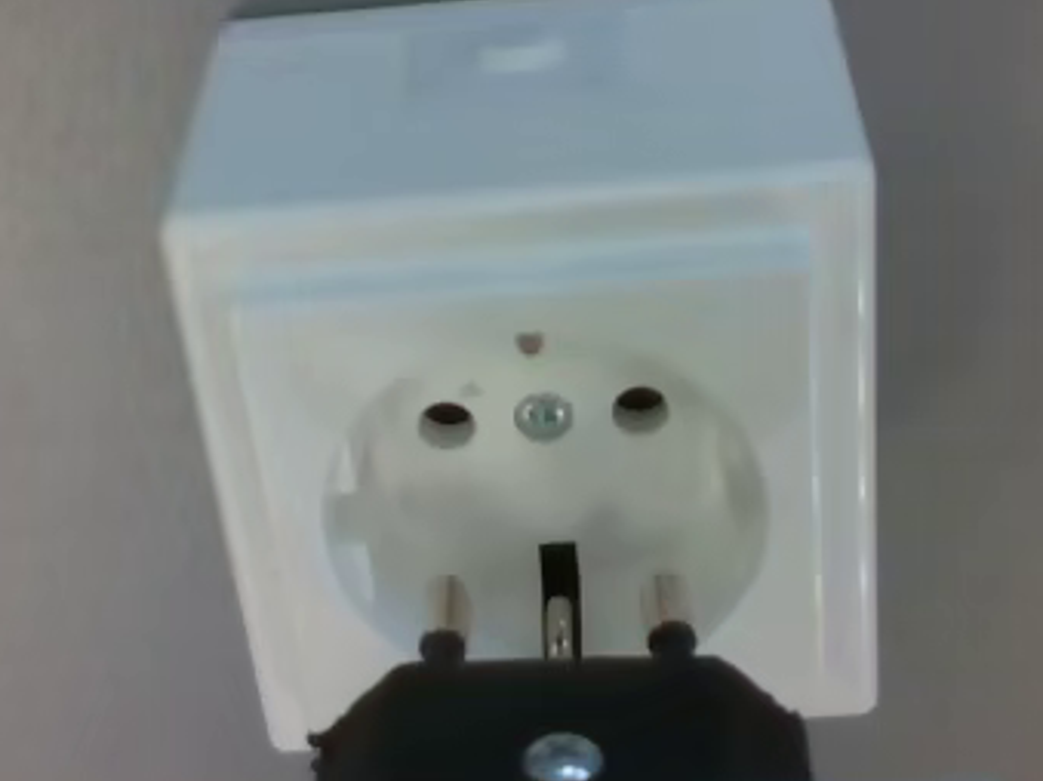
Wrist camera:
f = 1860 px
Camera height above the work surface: 186 millimeters
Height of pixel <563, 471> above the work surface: 33 millimeters
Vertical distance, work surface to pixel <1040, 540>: 0 millimeters
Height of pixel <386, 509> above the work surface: 40 millimeters
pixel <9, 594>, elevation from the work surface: 0 millimeters
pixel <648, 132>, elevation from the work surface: 37 millimeters
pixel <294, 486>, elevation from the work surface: 50 millimeters
